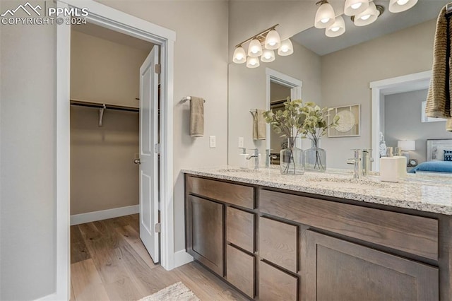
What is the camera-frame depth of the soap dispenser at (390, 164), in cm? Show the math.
Edges: (388, 147), (389, 182)
Physical size across the line of sight ≈ 20.1 cm
Apparent size = √((389 - 388)² + (182 - 147)²) = 35 px
Focal length ≈ 220 px
Distance = focal length × physical size / apparent size = 220 × 20.1 / 35 = 126.3 cm
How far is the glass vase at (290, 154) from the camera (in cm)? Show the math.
Edges: (288, 137), (288, 174)
Physical size across the line of sight ≈ 28.3 cm
Apparent size = 174 - 137 = 37 px
Distance = focal length × physical size / apparent size = 220 × 28.3 / 37 = 168.3 cm
